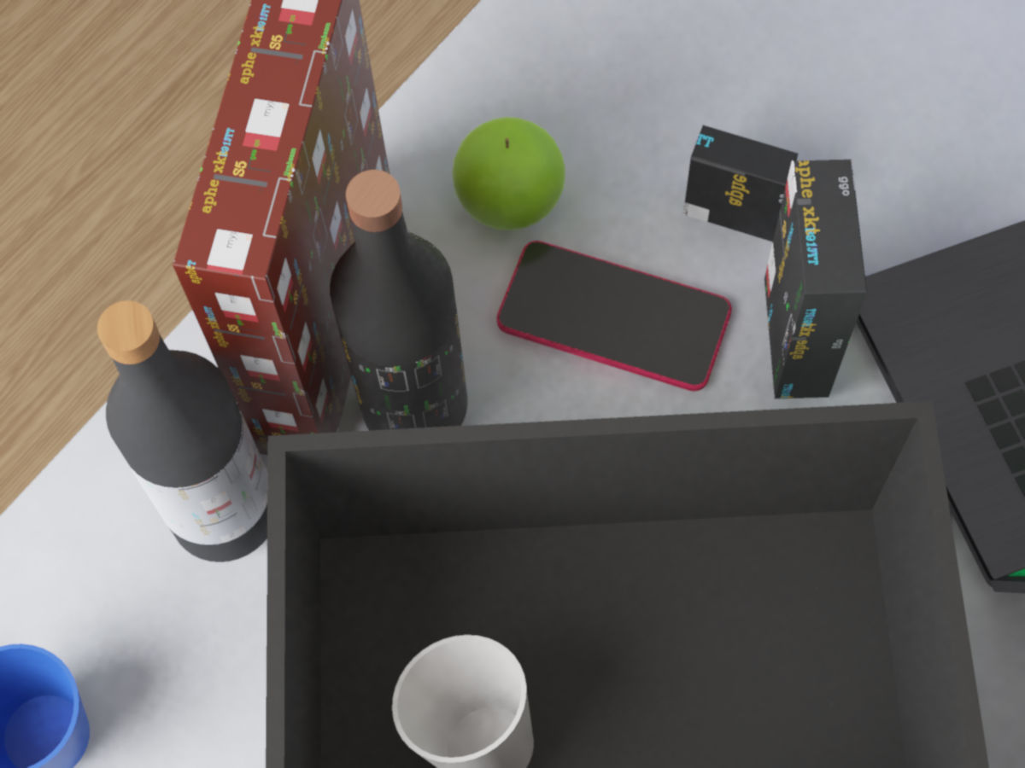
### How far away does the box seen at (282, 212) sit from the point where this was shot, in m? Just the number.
1.0

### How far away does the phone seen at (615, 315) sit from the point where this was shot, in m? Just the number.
1.3

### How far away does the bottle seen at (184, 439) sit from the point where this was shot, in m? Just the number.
1.0

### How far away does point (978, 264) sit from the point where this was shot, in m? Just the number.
1.3

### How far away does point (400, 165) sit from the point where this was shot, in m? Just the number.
1.3

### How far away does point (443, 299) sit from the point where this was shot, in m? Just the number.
1.1

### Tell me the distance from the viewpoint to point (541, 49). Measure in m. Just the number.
1.4

